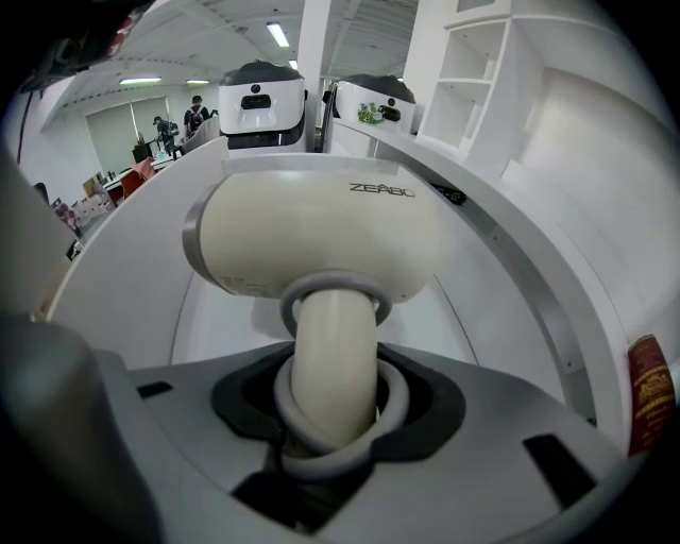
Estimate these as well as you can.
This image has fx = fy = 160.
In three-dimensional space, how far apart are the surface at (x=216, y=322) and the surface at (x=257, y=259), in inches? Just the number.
3.6

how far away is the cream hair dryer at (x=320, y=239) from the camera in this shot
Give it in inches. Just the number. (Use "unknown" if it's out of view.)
2.9

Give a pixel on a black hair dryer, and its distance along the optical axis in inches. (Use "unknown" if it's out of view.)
unknown

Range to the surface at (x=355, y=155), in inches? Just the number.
12.2

